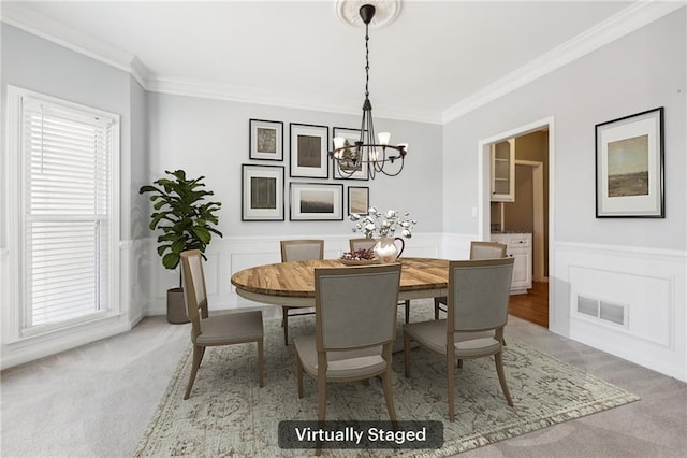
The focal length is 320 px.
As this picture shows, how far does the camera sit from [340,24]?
2643 millimetres

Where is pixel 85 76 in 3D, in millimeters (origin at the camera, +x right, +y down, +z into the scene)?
(-2391, -1407, 2934)

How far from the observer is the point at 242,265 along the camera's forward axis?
4062mm

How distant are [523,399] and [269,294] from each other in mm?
1708

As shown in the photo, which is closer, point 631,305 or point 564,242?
point 631,305

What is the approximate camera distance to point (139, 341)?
2.98 m

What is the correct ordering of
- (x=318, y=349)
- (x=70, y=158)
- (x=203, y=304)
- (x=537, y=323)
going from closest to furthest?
(x=318, y=349), (x=203, y=304), (x=70, y=158), (x=537, y=323)

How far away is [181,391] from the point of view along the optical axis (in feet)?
6.88

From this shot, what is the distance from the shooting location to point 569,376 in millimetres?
2279

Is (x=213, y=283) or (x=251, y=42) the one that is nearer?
(x=251, y=42)

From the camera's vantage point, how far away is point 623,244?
2629 millimetres

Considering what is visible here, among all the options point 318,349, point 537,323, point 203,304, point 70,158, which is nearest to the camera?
point 318,349

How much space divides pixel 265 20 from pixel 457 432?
10.5 ft

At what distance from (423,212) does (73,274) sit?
4.28 meters

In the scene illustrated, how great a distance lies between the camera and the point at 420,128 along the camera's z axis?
192 inches

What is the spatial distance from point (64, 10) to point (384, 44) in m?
2.64

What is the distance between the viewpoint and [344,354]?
5.47 feet

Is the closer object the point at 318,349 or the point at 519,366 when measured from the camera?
the point at 318,349

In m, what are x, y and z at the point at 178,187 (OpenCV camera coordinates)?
(-1.74, -0.44, 3.34)

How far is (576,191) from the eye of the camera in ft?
9.86

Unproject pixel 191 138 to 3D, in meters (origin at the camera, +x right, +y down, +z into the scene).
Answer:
(-1.85, -1.10, 3.85)

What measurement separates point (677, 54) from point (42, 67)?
494 centimetres

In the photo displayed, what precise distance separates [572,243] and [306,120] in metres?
3.39
